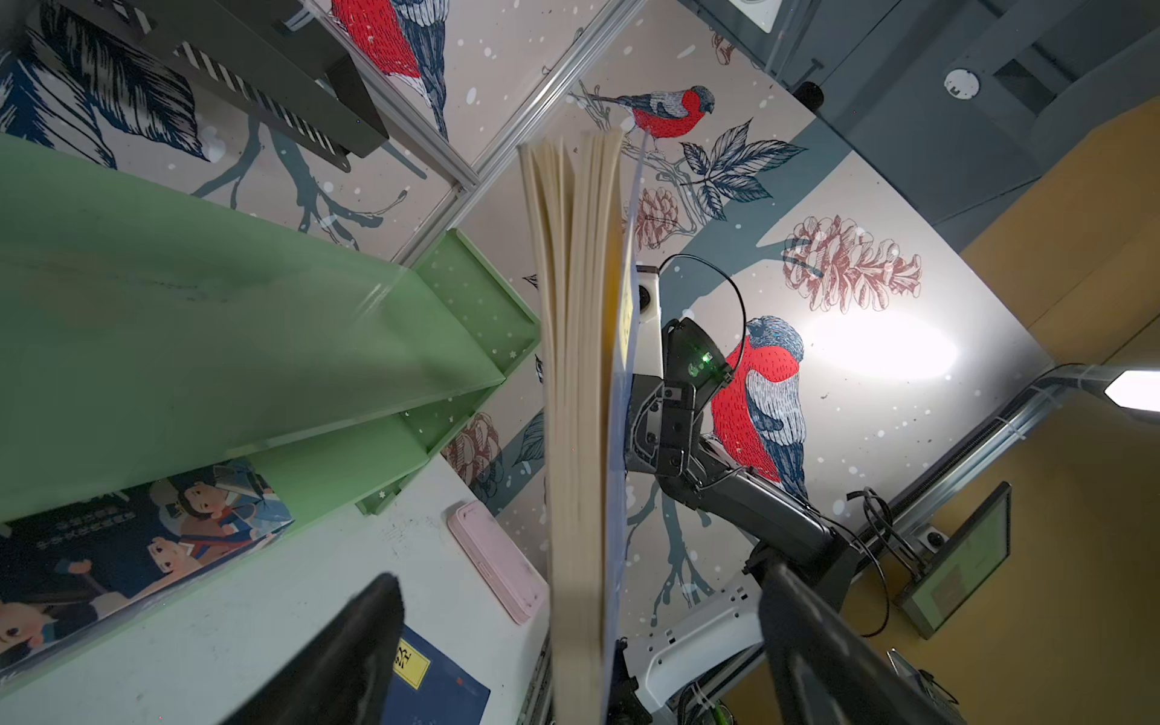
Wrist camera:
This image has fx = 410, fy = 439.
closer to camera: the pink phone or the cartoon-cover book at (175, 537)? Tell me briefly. Pretty sure it's the cartoon-cover book.
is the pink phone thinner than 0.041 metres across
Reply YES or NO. NO
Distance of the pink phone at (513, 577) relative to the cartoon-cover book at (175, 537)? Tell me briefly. Looks like 0.52 metres.
